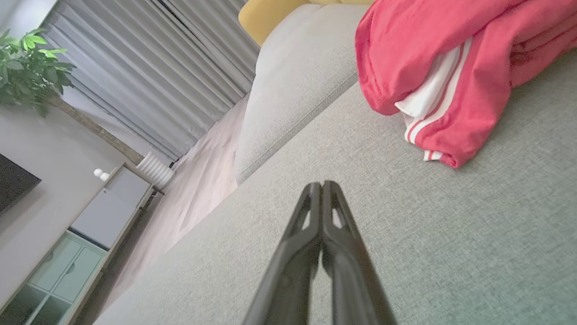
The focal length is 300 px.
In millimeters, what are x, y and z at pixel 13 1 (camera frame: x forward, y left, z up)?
(3151, 2784, 1632)

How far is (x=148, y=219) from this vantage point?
2847 millimetres

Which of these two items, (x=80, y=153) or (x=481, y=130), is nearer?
(x=481, y=130)

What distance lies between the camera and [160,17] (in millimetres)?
3346

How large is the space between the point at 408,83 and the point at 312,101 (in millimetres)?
391

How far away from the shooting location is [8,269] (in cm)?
203.7

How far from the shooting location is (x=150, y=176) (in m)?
3.219

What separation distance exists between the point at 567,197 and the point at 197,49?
12.494 ft

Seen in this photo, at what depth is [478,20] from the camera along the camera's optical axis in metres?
0.181

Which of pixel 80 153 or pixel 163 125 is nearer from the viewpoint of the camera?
pixel 80 153

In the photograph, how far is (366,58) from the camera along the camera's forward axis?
278 mm

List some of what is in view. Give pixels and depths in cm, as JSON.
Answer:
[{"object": "leafy plant", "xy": [23, 68], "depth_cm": 272.8}]

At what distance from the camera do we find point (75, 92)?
364.0cm

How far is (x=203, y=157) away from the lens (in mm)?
2926

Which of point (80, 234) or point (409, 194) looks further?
point (80, 234)

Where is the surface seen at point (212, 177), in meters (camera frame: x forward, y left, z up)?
(2.220, 0.550, -0.108)

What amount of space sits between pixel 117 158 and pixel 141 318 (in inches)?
136.61

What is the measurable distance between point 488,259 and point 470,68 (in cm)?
12.6
